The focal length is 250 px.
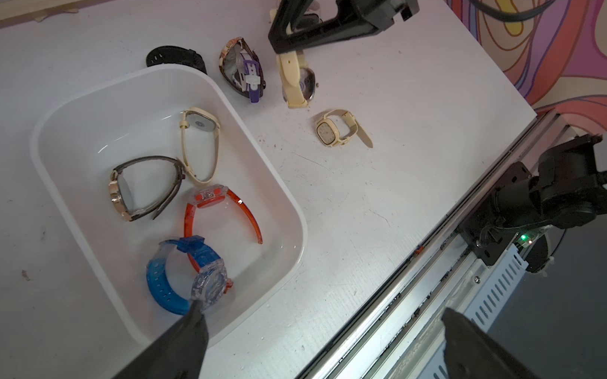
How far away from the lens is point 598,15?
1.281ft

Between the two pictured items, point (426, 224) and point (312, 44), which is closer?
point (312, 44)

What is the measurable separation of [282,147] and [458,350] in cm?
29.2

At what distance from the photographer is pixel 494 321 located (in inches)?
13.01

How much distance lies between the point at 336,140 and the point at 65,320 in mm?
335

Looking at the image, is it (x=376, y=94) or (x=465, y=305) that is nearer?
(x=465, y=305)

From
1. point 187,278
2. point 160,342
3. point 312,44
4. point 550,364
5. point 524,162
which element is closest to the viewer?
point 160,342

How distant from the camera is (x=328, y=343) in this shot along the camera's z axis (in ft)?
0.946

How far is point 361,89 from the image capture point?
0.400 meters

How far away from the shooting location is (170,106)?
31.4cm

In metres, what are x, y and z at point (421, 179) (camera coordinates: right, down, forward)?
(0.184, -0.014, 0.376)

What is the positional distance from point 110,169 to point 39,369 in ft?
0.572

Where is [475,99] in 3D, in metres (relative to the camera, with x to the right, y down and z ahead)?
(0.330, -0.161, 0.453)

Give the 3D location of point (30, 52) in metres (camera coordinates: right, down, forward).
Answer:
(-0.310, -0.147, 0.308)

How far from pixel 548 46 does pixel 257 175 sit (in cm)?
62.3

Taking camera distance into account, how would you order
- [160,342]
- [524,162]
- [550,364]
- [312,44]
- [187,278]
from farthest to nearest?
[524,162]
[550,364]
[187,278]
[312,44]
[160,342]

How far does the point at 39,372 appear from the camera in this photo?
23.5cm

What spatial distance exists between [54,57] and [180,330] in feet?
1.255

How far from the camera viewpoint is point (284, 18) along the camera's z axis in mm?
189

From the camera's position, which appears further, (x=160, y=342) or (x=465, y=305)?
(x=465, y=305)

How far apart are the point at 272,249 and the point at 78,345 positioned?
188 millimetres

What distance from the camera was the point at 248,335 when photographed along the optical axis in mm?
273

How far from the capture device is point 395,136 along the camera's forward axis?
0.388 metres
